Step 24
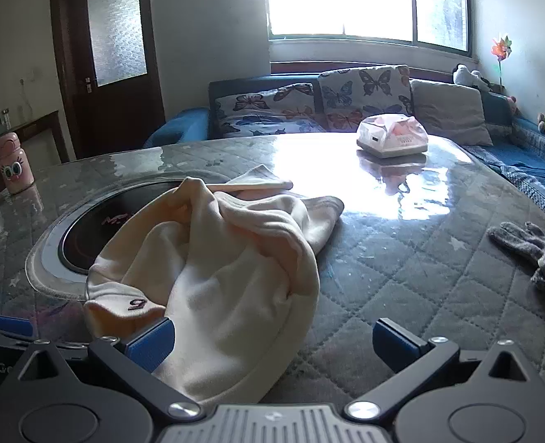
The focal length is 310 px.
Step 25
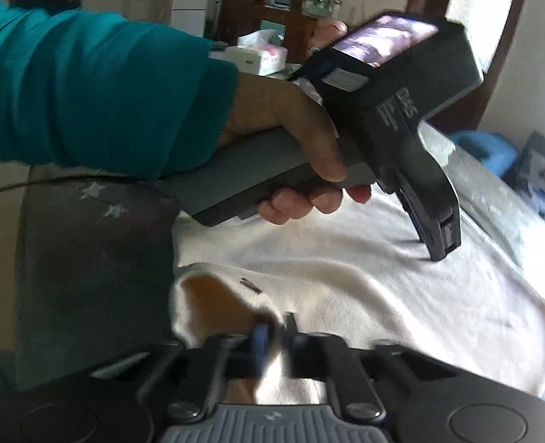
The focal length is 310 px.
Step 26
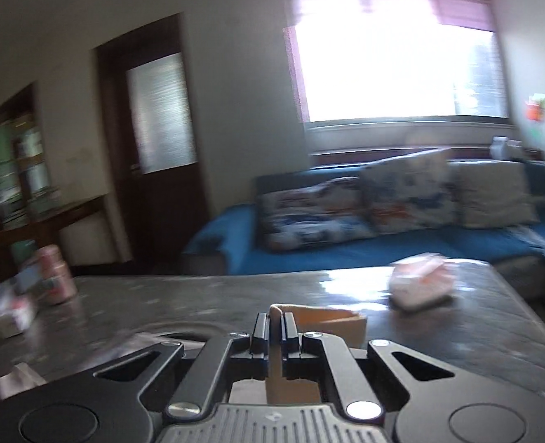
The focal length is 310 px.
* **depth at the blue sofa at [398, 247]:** 1526 millimetres
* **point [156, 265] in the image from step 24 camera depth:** 246 millimetres
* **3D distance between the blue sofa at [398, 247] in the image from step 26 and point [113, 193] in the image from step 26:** 2204 millimetres
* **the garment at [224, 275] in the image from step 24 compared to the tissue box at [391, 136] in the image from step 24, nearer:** The garment
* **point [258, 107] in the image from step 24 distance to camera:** 1795 millimetres
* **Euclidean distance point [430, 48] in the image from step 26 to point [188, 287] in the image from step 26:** 2922 millimetres
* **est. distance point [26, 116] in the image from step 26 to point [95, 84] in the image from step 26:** 1045 millimetres
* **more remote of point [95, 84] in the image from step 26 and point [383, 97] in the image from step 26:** Point [383, 97] in the image from step 26
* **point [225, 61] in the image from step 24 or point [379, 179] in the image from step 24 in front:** Point [379, 179] in the image from step 24
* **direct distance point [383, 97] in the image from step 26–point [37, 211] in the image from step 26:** 3255 millimetres
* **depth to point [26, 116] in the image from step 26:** 2255 millimetres
